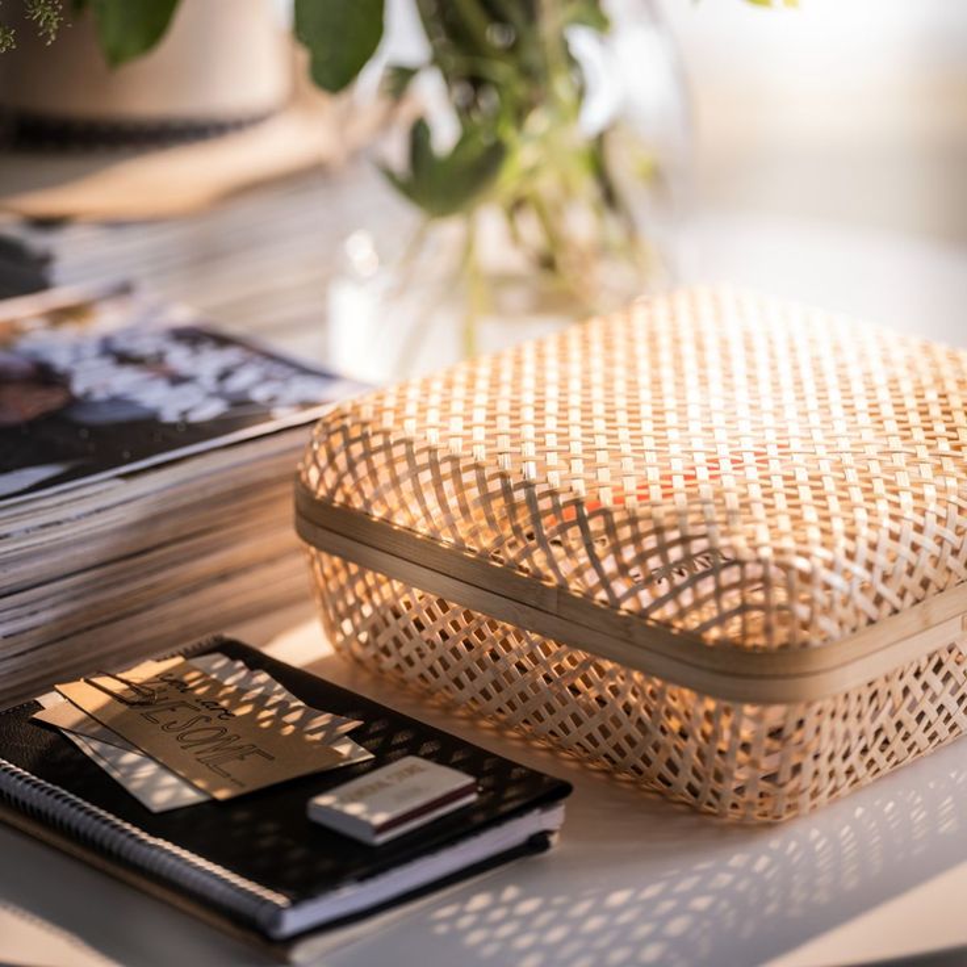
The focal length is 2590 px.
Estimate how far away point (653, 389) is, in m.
1.007
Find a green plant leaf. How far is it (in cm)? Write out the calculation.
Location: (448, 171)
Opposite edges: (394, 185), (506, 154)
Span in the image = √((506 - 394)² + (185 - 154)²) = 116 px
True span ≈ 5.2 cm
Distance = focal length × true span / span in the image = 2590 × 5.2 / 116 = 116.1 cm
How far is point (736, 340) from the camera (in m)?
1.057
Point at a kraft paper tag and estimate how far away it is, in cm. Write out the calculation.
Location: (201, 727)
Opposite edges: (59, 685), (330, 766)
Span in the image = √((330 - 59)² + (766 - 685)²) = 283 px
True span ≈ 10.1 cm
Distance = focal length × true span / span in the image = 2590 × 10.1 / 283 = 92.4 cm
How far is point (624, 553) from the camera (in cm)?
88.6
